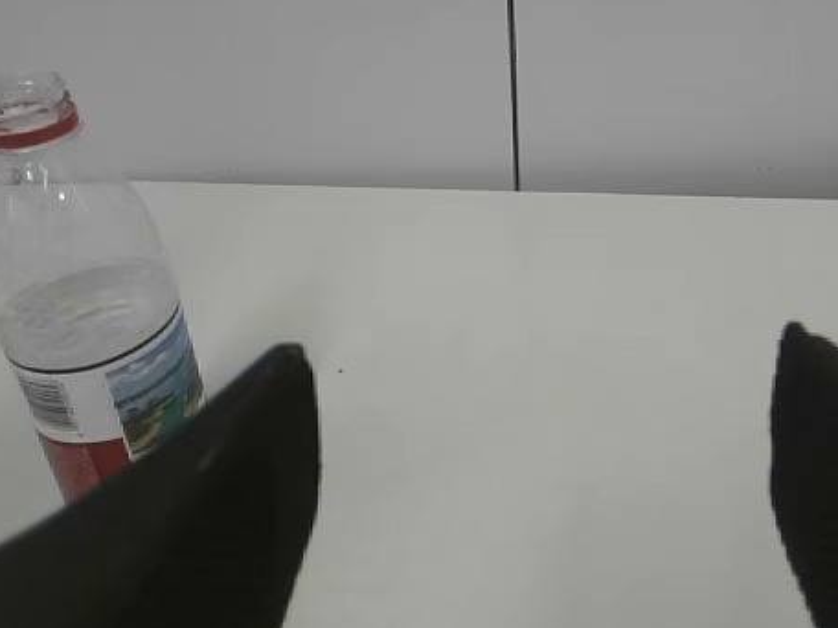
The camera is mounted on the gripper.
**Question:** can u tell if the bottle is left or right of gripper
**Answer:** left

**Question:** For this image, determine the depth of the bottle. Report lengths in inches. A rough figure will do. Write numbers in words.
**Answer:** thirteen inches

